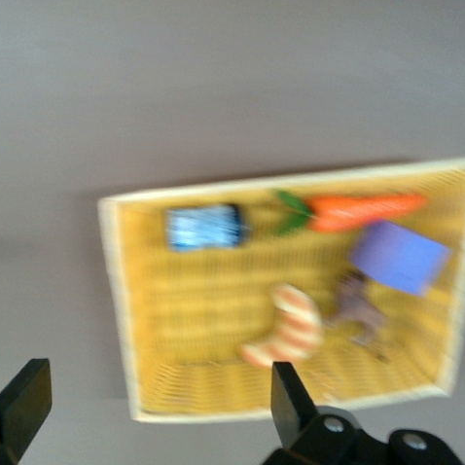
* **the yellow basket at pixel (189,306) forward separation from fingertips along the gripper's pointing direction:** 0.295 m
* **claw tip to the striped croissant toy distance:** 0.327 m
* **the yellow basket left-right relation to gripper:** right
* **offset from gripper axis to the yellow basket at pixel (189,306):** right 0.012 m / down 0.066 m
